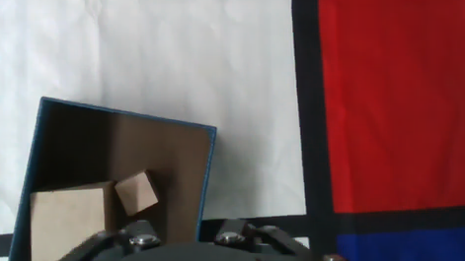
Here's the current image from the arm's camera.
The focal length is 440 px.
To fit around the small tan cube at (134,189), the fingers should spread 1.2 in.
